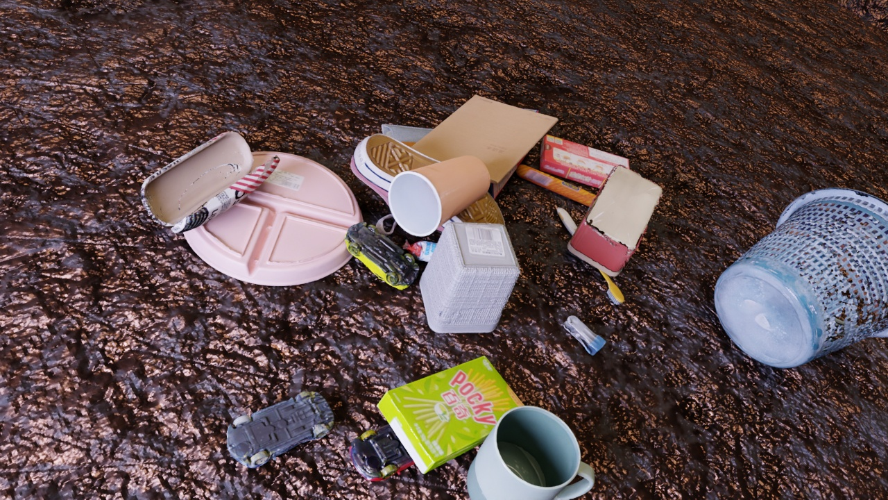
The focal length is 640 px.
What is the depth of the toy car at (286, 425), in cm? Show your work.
Opposite edges: (228, 450), (328, 403)
True span ≈ 10.8 cm
Span in pixels = √((328 - 228)² + (450 - 403)²) = 110 px
Distance from the camera = focal length × true span / span in pixels = 640 × 10.8 / 110 = 62.8 cm
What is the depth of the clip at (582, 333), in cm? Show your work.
Opposite edges: (567, 317), (600, 349)
True span ≈ 5.9 cm
Span in pixels = √((600 - 567)² + (349 - 317)²) = 46 px
Distance from the camera = focal length × true span / span in pixels = 640 × 5.9 / 46 = 82.1 cm
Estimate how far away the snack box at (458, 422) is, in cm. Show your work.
Opposite edges: (397, 437), (504, 380)
True span ≈ 12.8 cm
Span in pixels = √((504 - 397)² + (437 - 380)²) = 121 px
Distance from the camera = focal length × true span / span in pixels = 640 × 12.8 / 121 = 67.7 cm
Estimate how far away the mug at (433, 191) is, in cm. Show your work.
Opposite edges: (389, 208), (490, 181)
True span ≈ 12.8 cm
Span in pixels = √((490 - 389)² + (208 - 181)²) = 105 px
Distance from the camera = focal length × true span / span in pixels = 640 × 12.8 / 105 = 78.0 cm
